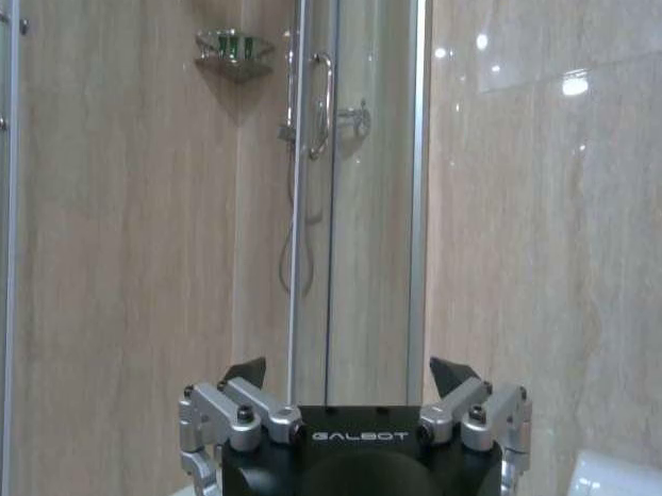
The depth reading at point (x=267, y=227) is 138.7cm.
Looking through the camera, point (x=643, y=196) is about 70.4cm away.
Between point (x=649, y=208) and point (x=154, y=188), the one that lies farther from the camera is point (x=154, y=188).
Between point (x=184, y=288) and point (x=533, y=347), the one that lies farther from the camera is point (x=184, y=288).
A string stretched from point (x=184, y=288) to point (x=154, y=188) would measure 30.6cm.
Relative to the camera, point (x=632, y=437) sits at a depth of 69.6cm.
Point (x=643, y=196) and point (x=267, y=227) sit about 112.1cm from each other.
